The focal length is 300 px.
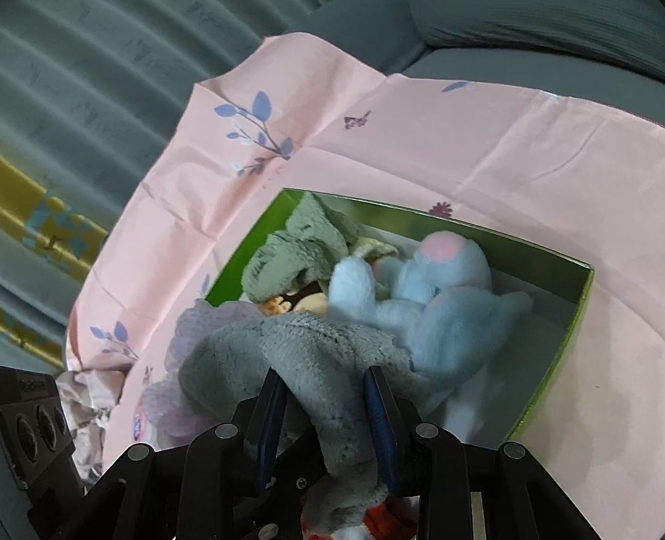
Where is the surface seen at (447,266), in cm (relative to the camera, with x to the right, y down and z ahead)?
(5.1, -0.2, 12.7)

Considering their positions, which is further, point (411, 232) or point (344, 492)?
point (411, 232)

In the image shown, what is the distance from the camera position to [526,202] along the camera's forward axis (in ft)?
0.66

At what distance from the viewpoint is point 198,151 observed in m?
0.52

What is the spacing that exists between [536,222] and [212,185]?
0.53 metres

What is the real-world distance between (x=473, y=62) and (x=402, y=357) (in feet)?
1.72

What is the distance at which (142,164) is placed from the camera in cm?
81.9

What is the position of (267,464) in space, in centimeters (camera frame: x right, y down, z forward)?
(-1.8, 5.4, 7.0)

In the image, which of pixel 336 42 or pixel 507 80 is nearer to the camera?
pixel 507 80

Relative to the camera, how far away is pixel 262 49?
20.12 inches

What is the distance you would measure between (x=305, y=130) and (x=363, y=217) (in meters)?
0.39

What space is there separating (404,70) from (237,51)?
0.63m

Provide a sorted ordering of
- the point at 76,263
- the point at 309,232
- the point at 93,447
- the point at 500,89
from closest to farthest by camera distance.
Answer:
the point at 309,232, the point at 500,89, the point at 93,447, the point at 76,263

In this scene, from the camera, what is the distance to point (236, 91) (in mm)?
478

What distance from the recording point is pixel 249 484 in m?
0.06

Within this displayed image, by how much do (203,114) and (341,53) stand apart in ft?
0.98

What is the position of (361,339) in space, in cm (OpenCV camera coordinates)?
(1.2, 2.7, 11.5)

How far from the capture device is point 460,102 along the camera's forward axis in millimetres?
328

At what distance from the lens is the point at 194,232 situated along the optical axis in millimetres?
557

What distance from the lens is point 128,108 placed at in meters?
0.70

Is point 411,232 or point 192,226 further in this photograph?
point 192,226

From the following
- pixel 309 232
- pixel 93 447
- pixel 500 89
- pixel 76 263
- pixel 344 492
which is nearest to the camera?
pixel 344 492

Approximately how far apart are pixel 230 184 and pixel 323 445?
20.71 inches
